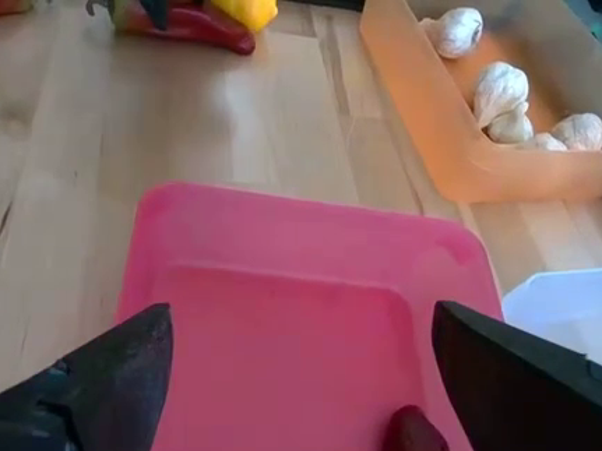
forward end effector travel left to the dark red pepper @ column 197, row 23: 33 cm
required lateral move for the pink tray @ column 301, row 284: right
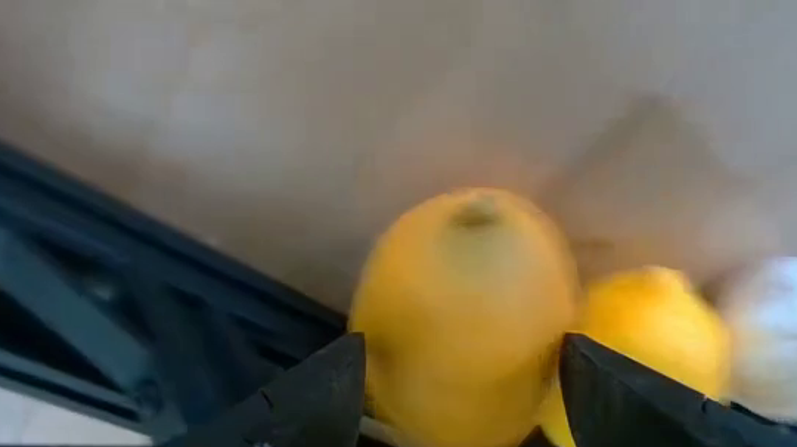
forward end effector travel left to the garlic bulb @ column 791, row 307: 3 cm
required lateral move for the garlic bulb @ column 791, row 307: right
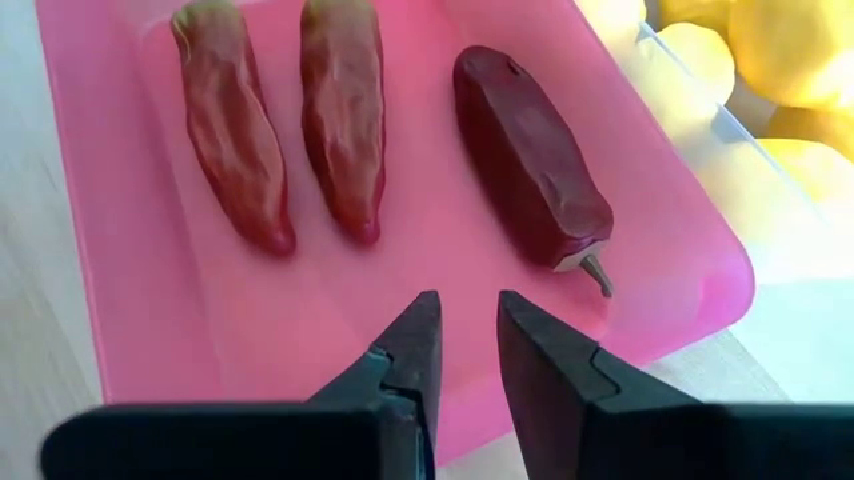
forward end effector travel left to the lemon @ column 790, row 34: 10 cm
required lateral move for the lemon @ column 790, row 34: right
